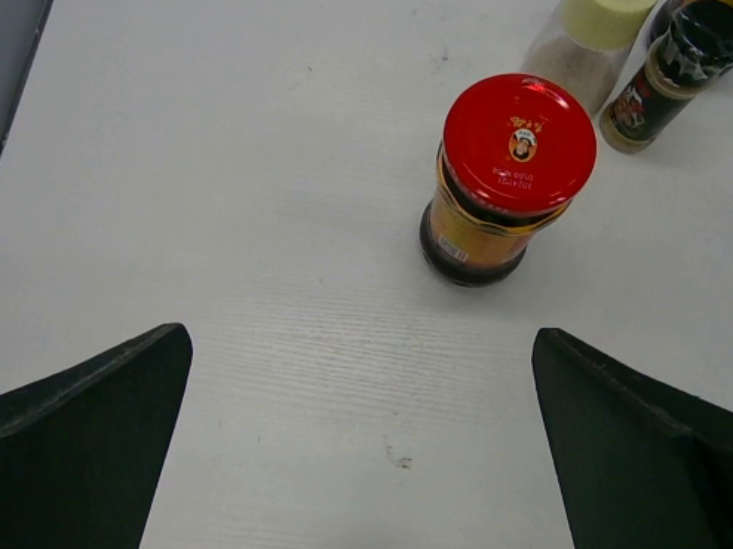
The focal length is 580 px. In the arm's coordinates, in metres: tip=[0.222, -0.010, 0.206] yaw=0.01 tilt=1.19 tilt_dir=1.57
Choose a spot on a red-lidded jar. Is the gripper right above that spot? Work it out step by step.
Red-lidded jar: at (518, 143)
Spot straight below the gripper: (362, 403)
Gap right in the image ≈ 0.063 m
Gap up in the image ≈ 0.093 m
Image right, in the arm's axes = (cos(yaw), sin(yaw)) = (cos(0.01), sin(0.01)) = (1.000, 0.010)
Image up, in the arm's axes = (-sin(yaw), cos(yaw)) = (-0.010, 1.000)
Move = gap right × image right + gap up × image up = 0.063 × (1.000, 0.010) + 0.093 × (-0.010, 1.000) = (0.062, 0.094) m
New position = tip + move = (0.222, -0.010) + (0.062, 0.094) = (0.284, 0.084) m
Length of the move = √(0.062² + 0.094²) = 0.113 m
Lined up (within 0.02 m)? 0.113 ≥ 0.02, so no
